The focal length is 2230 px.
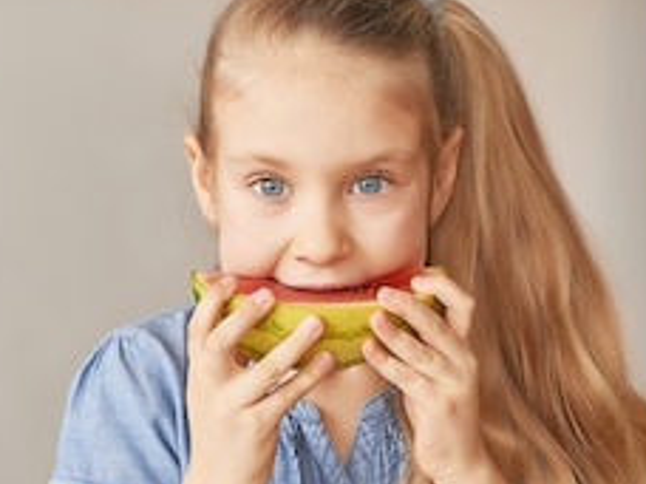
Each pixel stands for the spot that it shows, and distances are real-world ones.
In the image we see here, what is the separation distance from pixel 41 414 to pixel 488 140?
2.57m

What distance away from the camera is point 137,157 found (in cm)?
413

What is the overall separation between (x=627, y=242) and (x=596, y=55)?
0.42 meters

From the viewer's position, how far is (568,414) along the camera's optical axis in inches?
65.4

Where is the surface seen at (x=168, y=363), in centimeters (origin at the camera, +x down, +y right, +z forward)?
(9, -11, 157)

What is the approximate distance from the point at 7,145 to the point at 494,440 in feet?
8.19

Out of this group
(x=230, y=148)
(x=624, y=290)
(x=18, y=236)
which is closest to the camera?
(x=230, y=148)

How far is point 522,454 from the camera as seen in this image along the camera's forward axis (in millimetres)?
1623

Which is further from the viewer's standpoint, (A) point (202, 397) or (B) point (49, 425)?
(B) point (49, 425)

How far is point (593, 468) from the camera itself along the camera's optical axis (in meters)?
1.66

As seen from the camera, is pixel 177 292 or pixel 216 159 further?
pixel 177 292

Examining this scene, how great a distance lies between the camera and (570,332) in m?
1.66

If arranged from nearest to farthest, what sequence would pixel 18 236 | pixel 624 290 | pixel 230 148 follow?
pixel 230 148 < pixel 18 236 < pixel 624 290

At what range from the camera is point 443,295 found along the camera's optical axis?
4.75 feet

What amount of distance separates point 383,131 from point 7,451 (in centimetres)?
272

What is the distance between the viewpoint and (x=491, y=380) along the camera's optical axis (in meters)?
1.63

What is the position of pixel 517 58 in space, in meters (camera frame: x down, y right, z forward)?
(-0.39, 0.41, 4.67)

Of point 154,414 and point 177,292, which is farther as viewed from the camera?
point 177,292

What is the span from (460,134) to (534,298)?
162 mm

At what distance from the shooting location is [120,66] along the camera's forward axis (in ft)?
13.4

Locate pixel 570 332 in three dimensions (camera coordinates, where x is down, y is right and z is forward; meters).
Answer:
(0.07, 0.18, 1.66)

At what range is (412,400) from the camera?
4.81ft

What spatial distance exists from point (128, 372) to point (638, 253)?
345 centimetres
